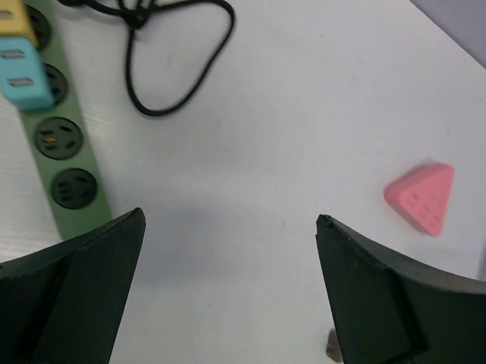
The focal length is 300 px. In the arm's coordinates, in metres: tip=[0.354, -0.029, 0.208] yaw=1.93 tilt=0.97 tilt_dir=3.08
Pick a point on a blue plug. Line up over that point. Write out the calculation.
Blue plug: pixel (24, 83)
Spot straight below the gripper: (143, 195)
Offset right in the image ~ -0.096 m
Offset up in the image ~ 0.083 m
Image right, in the arm's axes = (cos(yaw), sin(yaw)) = (cos(1.93), sin(1.93)) = (-0.352, 0.936)
Image up, in the arm's axes = (-sin(yaw), cos(yaw)) = (-0.936, -0.352)
Move = offset right * image right + offset up * image up = -0.096 * (-0.352, 0.936) + 0.083 * (-0.936, -0.352) = (-0.044, -0.119) m
New position = tip + move = (0.354, -0.029) + (-0.044, -0.119) = (0.310, -0.148) m
Length of the move = sqrt((-0.044)**2 + (-0.119)**2) = 0.127 m
Lined up before moving (within 0.02 m)? 0.127 >= 0.02, so no
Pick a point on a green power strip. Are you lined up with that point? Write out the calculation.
Green power strip: pixel (56, 132)
Spot straight below the gripper: (143, 195)
Offset right in the image ~ -0.079 m
Offset up in the image ~ 0.057 m
Image right, in the arm's axes = (cos(yaw), sin(yaw)) = (cos(1.93), sin(1.93)) = (-0.352, 0.936)
Image up, in the arm's axes = (-sin(yaw), cos(yaw)) = (-0.936, -0.352)
Move = offset right * image right + offset up * image up = -0.079 * (-0.352, 0.936) + 0.057 * (-0.936, -0.352) = (-0.026, -0.094) m
New position = tip + move = (0.354, -0.029) + (-0.026, -0.094) = (0.328, -0.123) m
Length of the move = sqrt((-0.026)**2 + (-0.094)**2) = 0.098 m
Lined up (within 0.02 m)? 0.098 >= 0.02, so no
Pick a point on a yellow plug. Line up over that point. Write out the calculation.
Yellow plug: pixel (16, 24)
Spot straight below the gripper: (143, 195)
Offset right in the image ~ -0.100 m
Offset up in the image ~ 0.122 m
Image right, in the arm's axes = (cos(yaw), sin(yaw)) = (cos(1.93), sin(1.93)) = (-0.352, 0.936)
Image up, in the arm's axes = (-sin(yaw), cos(yaw)) = (-0.936, -0.352)
Move = offset right * image right + offset up * image up = -0.100 * (-0.352, 0.936) + 0.122 * (-0.936, -0.352) = (-0.079, -0.137) m
New position = tip + move = (0.354, -0.029) + (-0.079, -0.137) = (0.275, -0.166) m
Length of the move = sqrt((-0.079)**2 + (-0.137)**2) = 0.158 m
Lined up before moving (within 0.02 m)? 0.158 >= 0.02, so no
